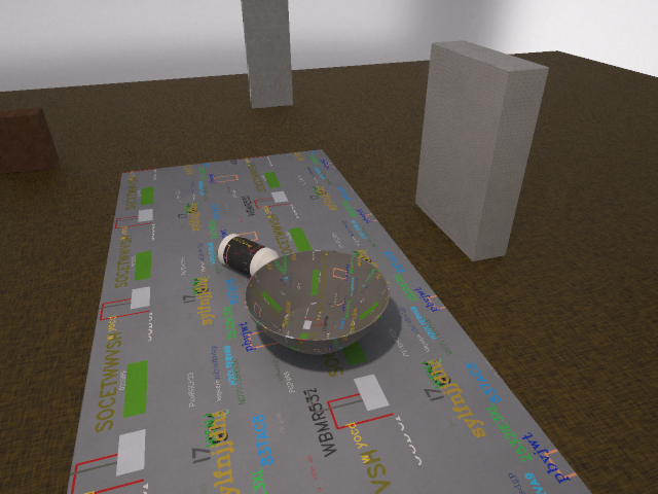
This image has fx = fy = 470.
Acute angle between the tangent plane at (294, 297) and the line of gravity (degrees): 41
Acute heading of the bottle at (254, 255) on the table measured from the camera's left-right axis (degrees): 36
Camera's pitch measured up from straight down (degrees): 57
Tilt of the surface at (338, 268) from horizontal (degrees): 61
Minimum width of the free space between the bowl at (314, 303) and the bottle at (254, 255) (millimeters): 29
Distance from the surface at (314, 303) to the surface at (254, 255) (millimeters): 144
